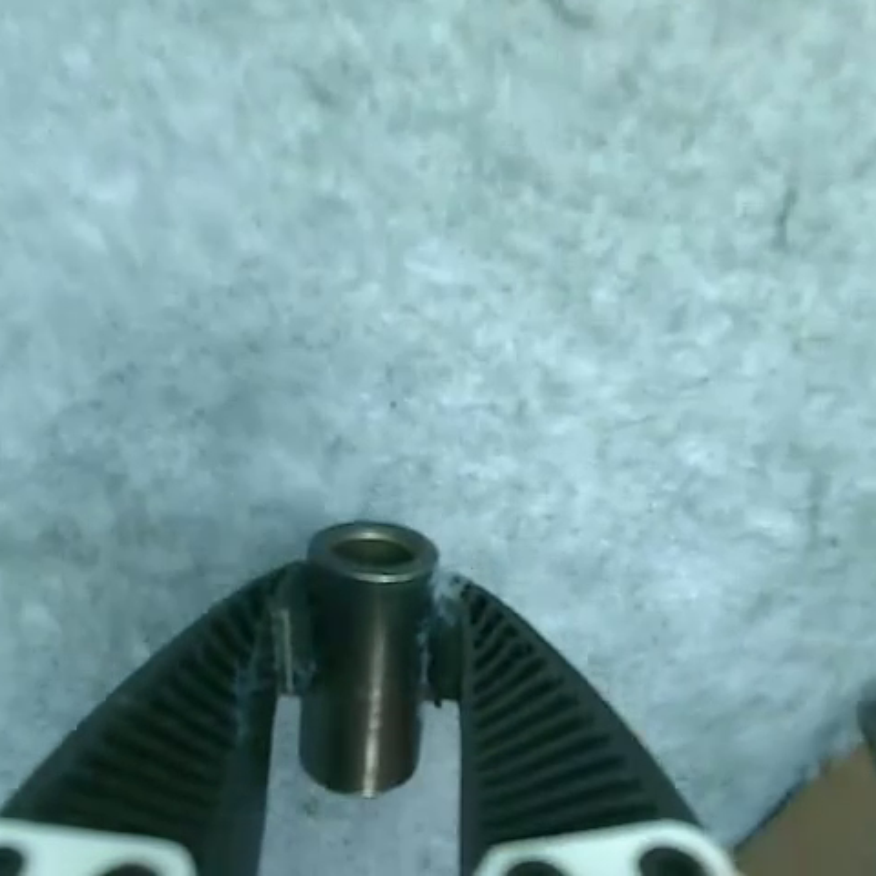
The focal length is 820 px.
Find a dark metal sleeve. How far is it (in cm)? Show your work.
Position in the image: (369, 570)
Edge pixels: (351, 793), (375, 524)
Span in pixels = sqrt((375 - 351)^2 + (793 - 524)^2) = 270 px
Actual span ≈ 4.0 cm
Depth = focal length * actual span / span in pixels = 820 * 4.0 / 270 = 12.1 cm
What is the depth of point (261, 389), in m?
0.125
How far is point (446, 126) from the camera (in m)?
0.110
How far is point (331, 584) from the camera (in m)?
0.113
